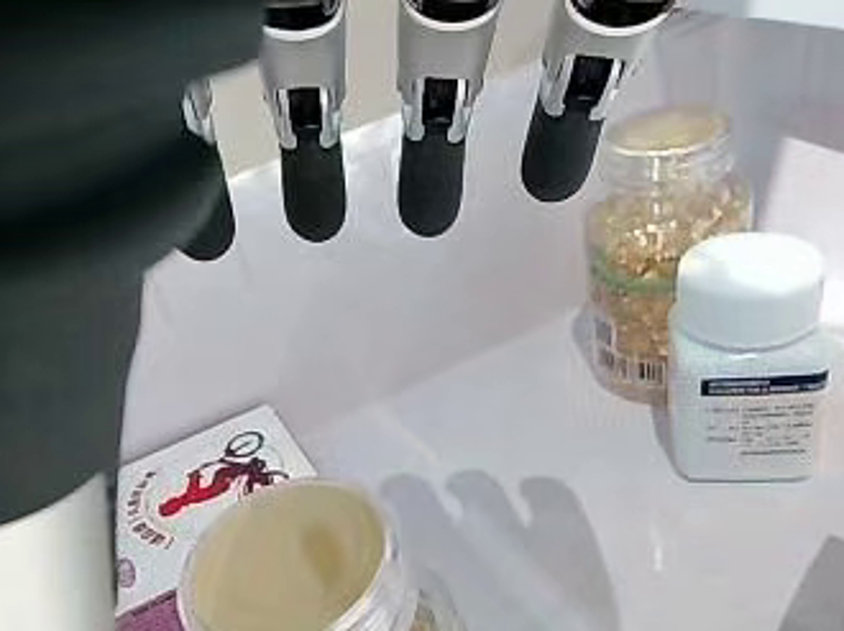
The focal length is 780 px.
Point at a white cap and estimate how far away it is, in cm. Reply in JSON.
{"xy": [750, 284], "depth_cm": 22.5}
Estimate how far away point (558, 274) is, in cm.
32.0
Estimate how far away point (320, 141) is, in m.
0.13
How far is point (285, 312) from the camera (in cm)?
29.8
